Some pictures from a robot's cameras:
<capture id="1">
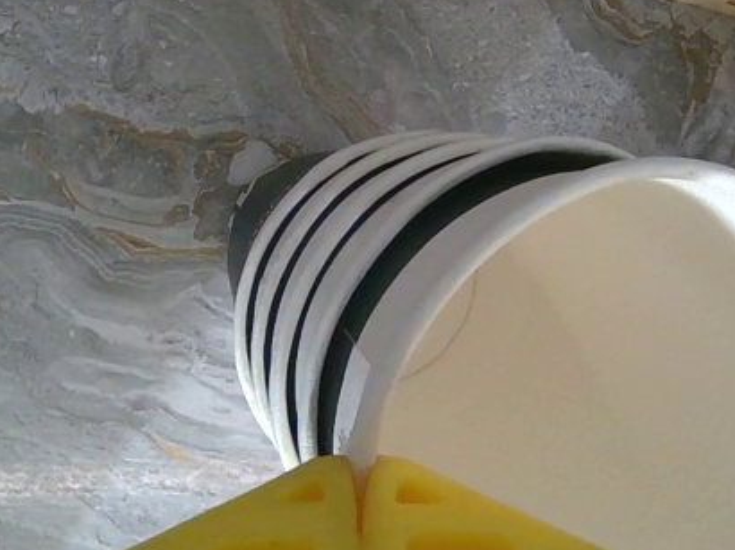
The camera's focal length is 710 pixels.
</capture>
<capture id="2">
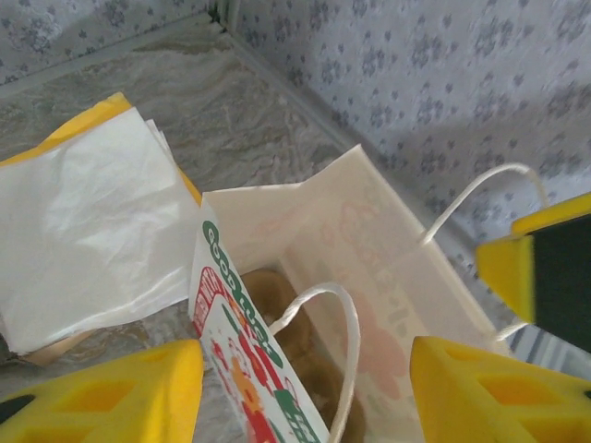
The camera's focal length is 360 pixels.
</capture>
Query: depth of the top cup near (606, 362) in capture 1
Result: 5.9in
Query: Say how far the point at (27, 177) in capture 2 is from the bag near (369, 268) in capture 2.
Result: 14.4in
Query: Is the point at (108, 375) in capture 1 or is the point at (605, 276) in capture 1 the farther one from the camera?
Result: The point at (108, 375) in capture 1
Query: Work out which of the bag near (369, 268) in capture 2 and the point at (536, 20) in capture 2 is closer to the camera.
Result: The bag near (369, 268) in capture 2
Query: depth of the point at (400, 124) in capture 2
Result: 23.2in
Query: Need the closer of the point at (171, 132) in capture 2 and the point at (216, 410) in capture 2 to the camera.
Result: The point at (216, 410) in capture 2
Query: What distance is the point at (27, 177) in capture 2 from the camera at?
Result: 15.0in
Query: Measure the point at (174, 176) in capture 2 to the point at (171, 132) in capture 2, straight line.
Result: 5.2in
